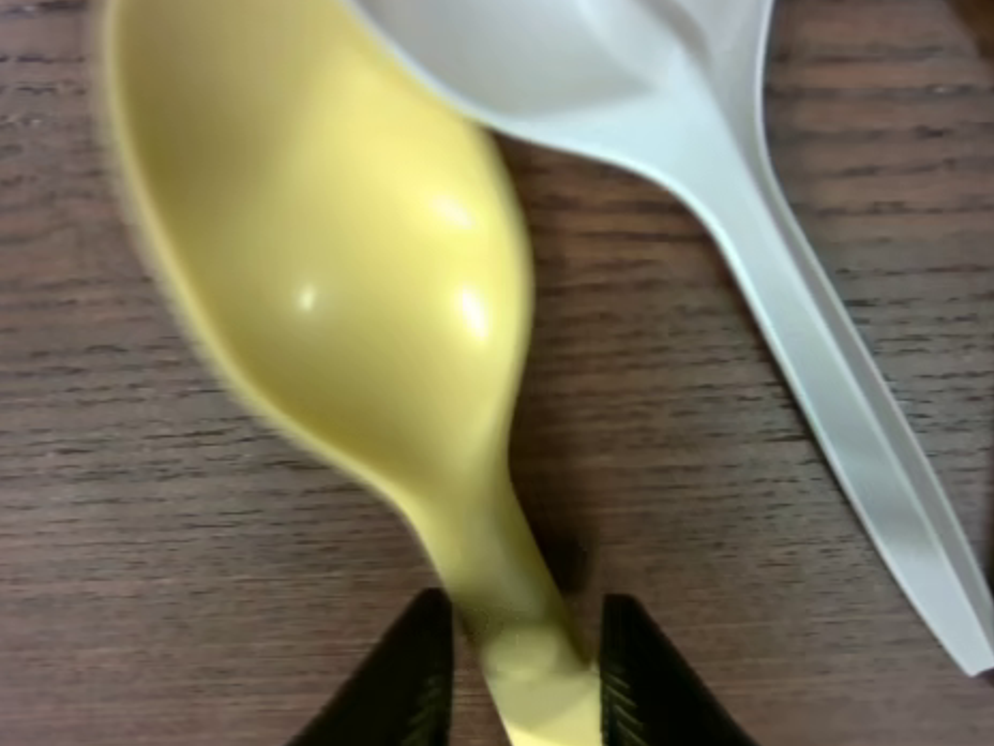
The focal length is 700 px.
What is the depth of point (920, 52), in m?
0.07
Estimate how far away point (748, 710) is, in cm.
12.1
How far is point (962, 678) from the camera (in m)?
0.12
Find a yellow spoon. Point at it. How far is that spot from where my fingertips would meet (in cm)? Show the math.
Where the fingertips would meet: at (523, 624), depth ≈ 9.5 cm
Yellow spoon: at (324, 206), depth ≈ 7.0 cm
Ahead = object depth - fingertip depth = 7.0 - 9.5 = -2.5 cm
Right of the fingertips ≈ -2.0 cm
Down from the fingertips ≈ -5.1 cm
Total distance = sqrt(ahead^2 + right^2 + down^2) = sqrt((-2.5)^2 + (-2.0)^2 + (-5.1)^2) = 6.0 cm
